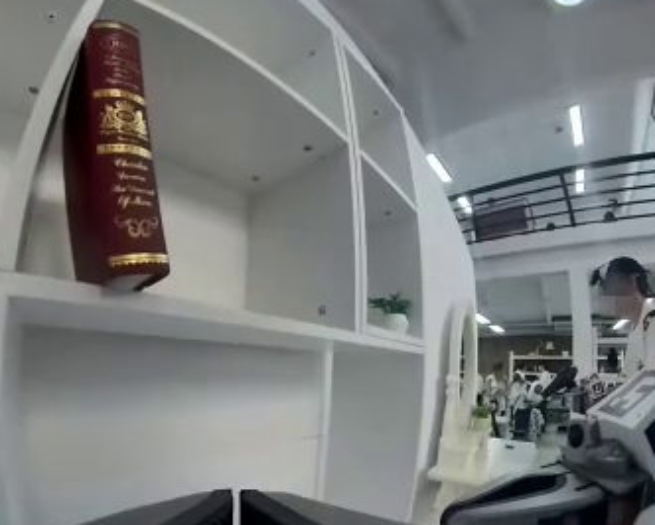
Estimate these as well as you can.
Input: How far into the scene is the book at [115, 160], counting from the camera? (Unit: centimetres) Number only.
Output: 16.8
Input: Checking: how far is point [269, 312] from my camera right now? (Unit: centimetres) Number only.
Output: 52.4
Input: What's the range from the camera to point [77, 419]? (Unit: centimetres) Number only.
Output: 28.9
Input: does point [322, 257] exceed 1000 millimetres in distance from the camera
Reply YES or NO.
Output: NO.
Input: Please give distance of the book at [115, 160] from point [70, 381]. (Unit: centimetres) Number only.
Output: 35.2
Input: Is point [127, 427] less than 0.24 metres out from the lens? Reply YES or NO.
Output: NO.
